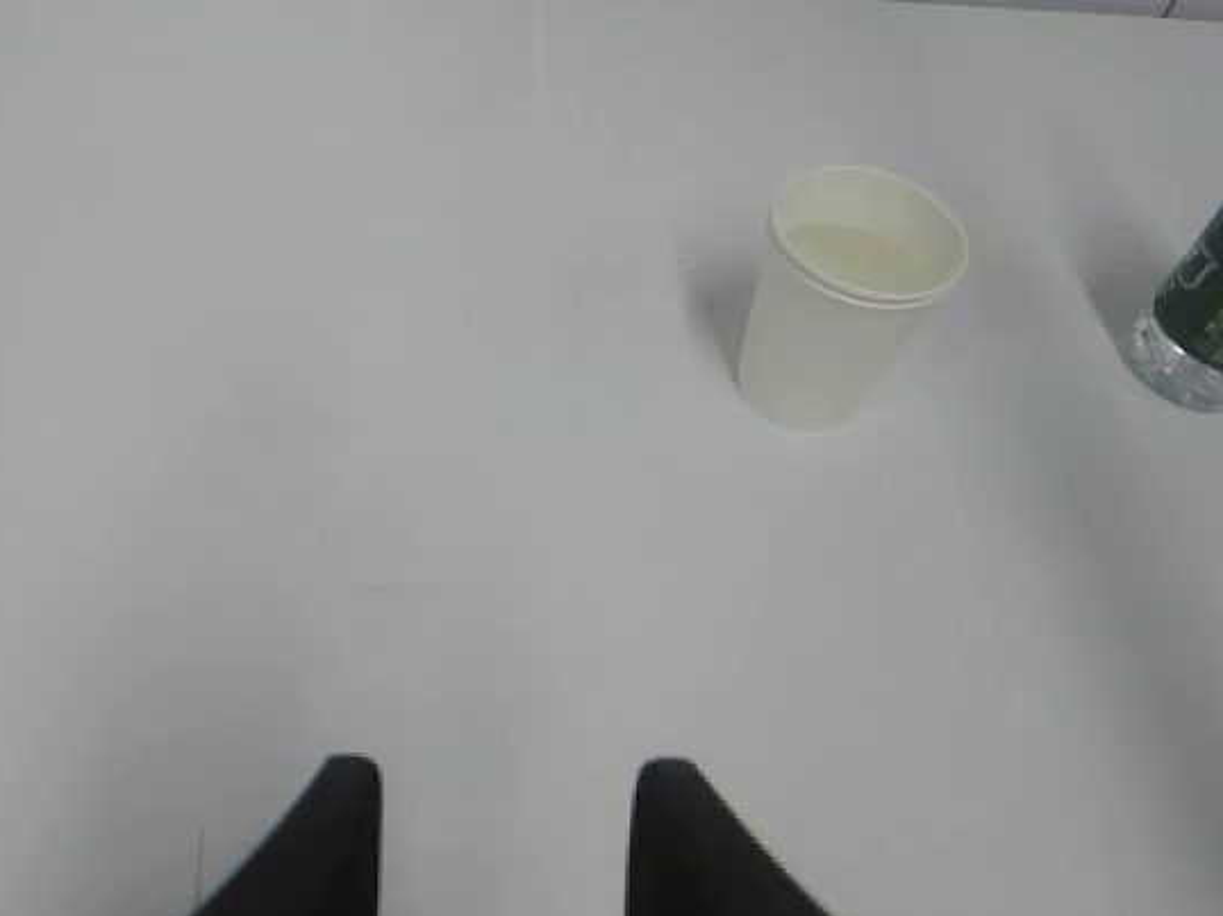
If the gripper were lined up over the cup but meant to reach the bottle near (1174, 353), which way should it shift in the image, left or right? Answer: right
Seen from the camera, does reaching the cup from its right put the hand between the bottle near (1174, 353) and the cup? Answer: yes
